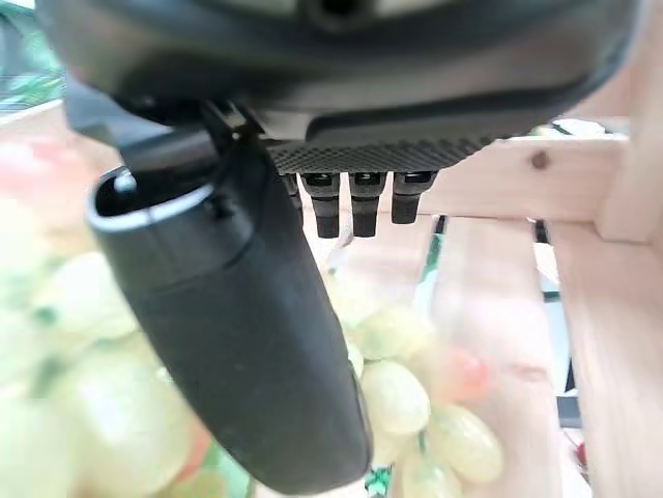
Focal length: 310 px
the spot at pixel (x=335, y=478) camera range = 0.091 m.
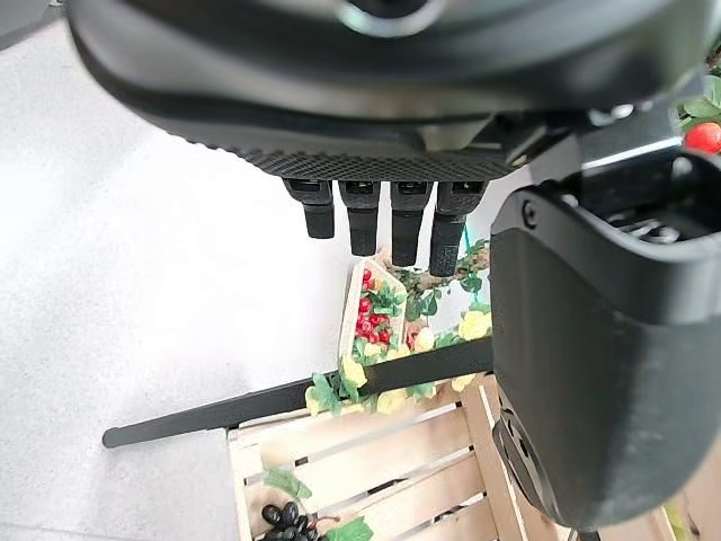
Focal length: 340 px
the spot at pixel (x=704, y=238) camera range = 0.051 m.
